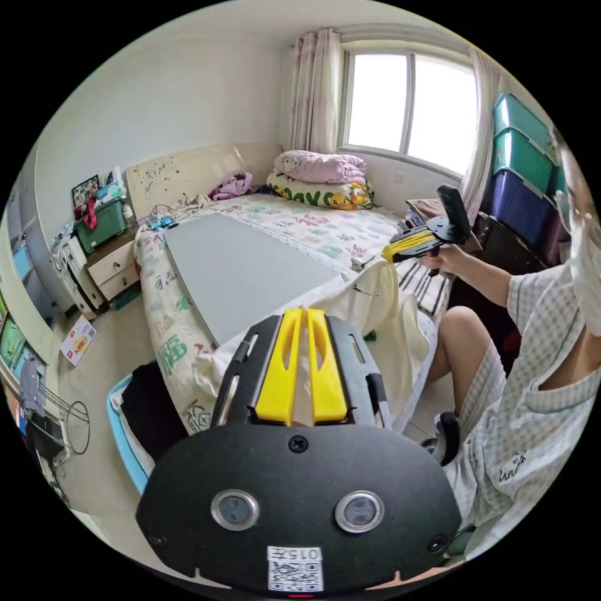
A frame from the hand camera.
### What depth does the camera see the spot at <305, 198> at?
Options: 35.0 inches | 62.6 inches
62.6 inches

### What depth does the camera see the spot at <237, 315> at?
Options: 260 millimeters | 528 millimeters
528 millimeters

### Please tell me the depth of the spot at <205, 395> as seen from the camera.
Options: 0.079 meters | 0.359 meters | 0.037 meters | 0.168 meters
0.359 meters

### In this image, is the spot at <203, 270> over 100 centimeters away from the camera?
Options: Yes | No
No

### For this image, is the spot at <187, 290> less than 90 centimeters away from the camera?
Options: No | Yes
Yes

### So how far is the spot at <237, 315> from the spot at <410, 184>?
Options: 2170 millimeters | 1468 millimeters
2170 millimeters

